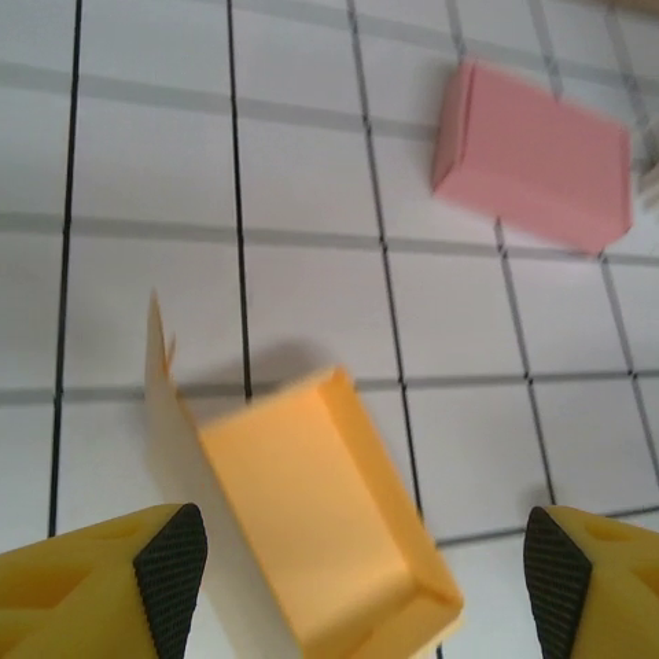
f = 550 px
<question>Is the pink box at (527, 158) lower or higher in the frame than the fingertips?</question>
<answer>higher</answer>
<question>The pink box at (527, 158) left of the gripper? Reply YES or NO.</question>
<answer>NO</answer>
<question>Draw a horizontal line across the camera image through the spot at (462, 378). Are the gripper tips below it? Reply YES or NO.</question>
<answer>YES</answer>
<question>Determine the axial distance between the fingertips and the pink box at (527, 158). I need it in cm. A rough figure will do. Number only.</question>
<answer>35</answer>
